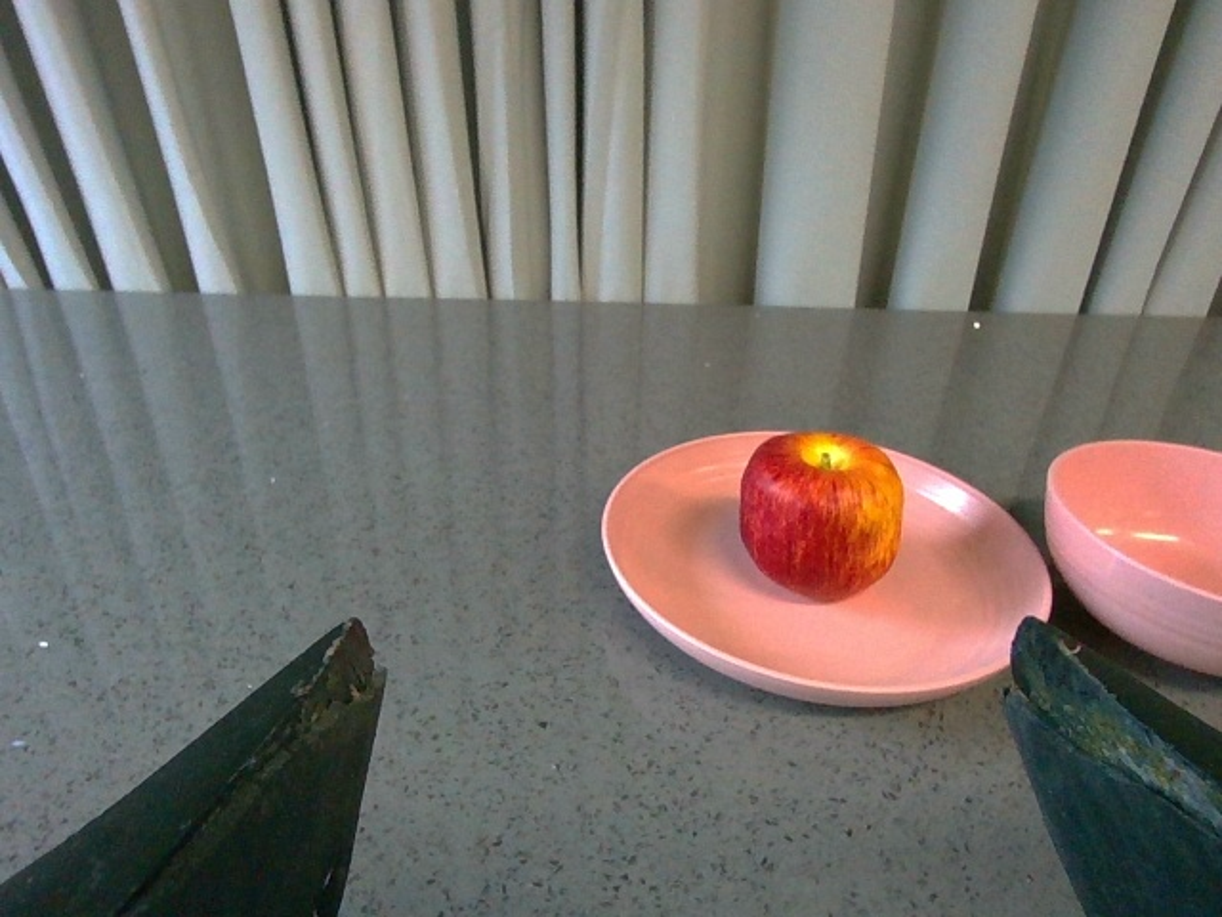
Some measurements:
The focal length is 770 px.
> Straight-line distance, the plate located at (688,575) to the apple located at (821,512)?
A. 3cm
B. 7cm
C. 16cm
B
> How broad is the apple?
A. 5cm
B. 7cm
B
